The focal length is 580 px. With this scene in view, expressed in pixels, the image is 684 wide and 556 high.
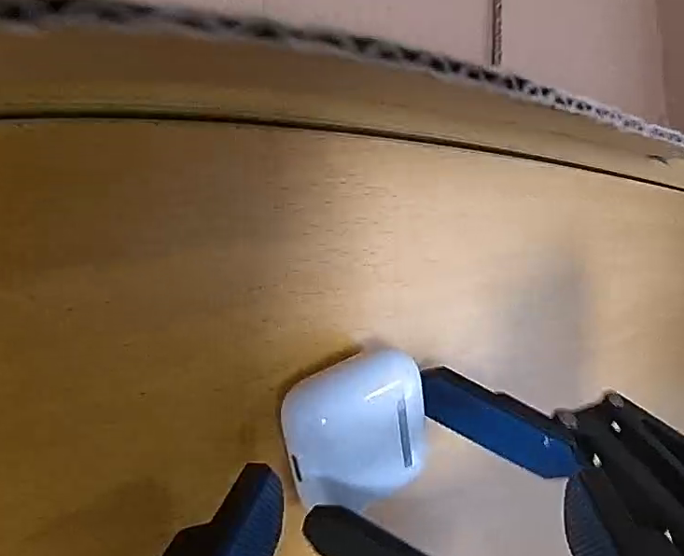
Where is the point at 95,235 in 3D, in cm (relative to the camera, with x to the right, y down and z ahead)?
(-5.7, -1.0, 12.3)

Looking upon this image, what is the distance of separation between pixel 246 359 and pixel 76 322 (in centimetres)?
4.7

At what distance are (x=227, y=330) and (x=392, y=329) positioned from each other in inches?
2.20

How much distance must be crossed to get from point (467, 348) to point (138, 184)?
0.126 m

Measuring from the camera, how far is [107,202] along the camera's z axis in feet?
0.407

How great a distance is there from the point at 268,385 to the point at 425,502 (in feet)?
0.299

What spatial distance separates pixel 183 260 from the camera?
0.447 ft

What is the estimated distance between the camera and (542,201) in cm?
21.2

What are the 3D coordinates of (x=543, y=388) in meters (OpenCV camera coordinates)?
(0.085, 0.047, 0.230)

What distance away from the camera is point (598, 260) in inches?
9.46

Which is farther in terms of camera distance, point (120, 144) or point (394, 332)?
point (394, 332)

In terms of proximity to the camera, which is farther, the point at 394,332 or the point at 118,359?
the point at 394,332

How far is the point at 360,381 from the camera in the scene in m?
0.154

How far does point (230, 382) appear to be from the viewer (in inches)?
5.81

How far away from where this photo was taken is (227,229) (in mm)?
142

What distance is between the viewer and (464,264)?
0.628 feet

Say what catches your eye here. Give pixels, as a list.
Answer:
- case (356, 427)
